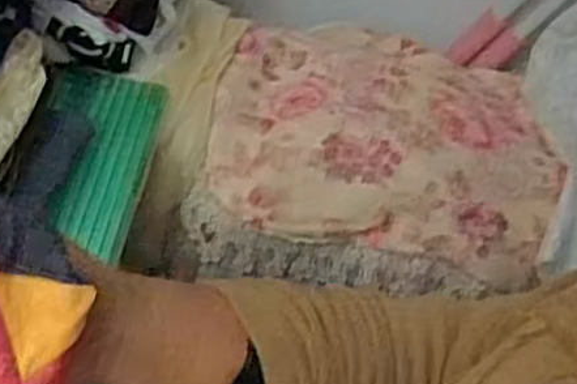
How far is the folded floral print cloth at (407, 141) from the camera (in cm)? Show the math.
Endpoints: (213, 106), (561, 189)
Physical size ≈ 35.0 cm
Apparent size = √((561 − 213)² + (189 − 106)²) = 358 px
Focal length ≈ 900 px
Distance from the camera = focal length × physical size ÷ apparent size = 900 × 35.0 ÷ 358 = 88.0 cm
